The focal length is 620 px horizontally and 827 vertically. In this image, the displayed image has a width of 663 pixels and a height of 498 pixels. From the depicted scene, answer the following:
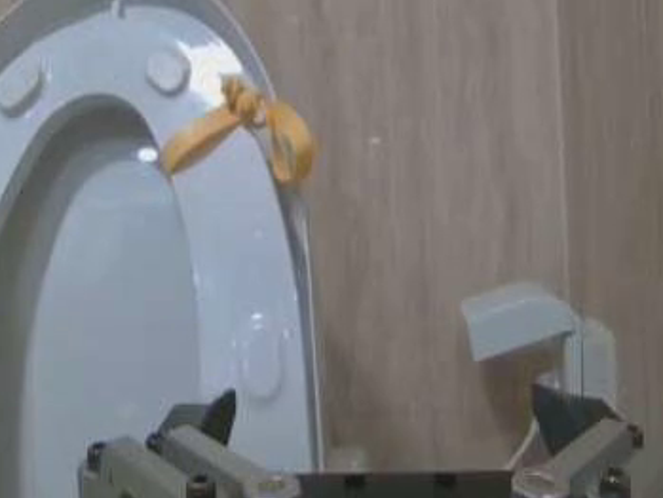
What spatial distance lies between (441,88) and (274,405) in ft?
1.476

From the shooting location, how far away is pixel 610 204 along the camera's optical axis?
712 mm

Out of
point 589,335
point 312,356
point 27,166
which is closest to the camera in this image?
point 312,356

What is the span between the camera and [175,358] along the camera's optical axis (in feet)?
1.723

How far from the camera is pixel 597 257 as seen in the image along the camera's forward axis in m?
0.728

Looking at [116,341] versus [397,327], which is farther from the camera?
[397,327]

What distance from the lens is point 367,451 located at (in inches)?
30.39

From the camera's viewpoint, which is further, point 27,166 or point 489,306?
point 489,306

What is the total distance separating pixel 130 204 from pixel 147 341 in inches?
3.61

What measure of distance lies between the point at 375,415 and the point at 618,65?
42.4 cm

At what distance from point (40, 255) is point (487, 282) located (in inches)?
19.59

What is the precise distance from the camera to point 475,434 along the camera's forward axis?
756mm

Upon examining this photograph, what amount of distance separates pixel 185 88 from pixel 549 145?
46.5 cm

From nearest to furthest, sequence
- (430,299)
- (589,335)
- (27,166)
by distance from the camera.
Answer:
(27,166)
(589,335)
(430,299)

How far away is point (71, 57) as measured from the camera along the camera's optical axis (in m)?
0.549

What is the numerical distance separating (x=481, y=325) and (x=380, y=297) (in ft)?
0.520

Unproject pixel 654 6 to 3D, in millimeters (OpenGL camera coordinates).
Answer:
(324, 182, -594)

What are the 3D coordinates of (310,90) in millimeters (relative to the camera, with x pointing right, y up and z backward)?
(-27, 154, -794)

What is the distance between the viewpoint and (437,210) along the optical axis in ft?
2.535

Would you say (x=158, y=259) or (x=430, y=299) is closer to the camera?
(x=158, y=259)

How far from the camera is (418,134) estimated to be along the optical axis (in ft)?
2.556

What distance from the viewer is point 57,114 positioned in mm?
536

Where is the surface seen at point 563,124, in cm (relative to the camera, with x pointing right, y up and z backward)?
(29.4, 11.8, -76.4)
